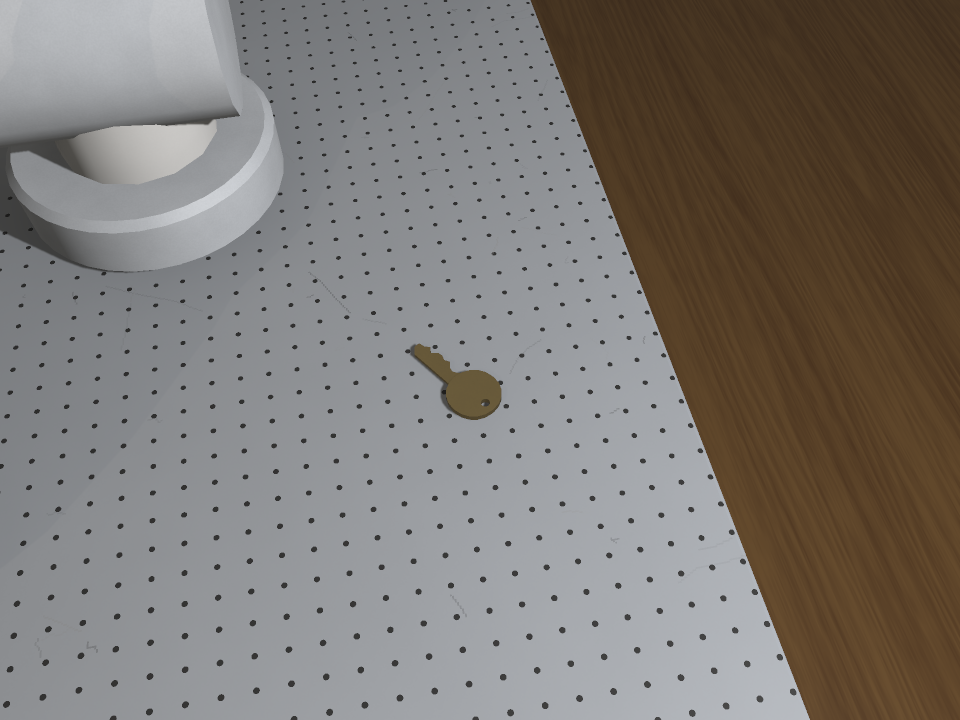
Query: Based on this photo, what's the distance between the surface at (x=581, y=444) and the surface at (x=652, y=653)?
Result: The actual distance between the surface at (x=581, y=444) and the surface at (x=652, y=653) is close to 9.2 cm.
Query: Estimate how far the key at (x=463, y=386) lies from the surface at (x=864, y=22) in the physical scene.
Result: The surface at (x=864, y=22) and the key at (x=463, y=386) sit about 185.7 cm from each other.
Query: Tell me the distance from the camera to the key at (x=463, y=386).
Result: The key at (x=463, y=386) lies at roughly 40.5 cm from the camera.
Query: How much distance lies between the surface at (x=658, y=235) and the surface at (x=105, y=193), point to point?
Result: The distance of the surface at (x=658, y=235) from the surface at (x=105, y=193) is about 123.8 cm.
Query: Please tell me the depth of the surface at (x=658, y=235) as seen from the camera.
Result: Relative to the camera, the surface at (x=658, y=235) sits at a depth of 156.2 cm.
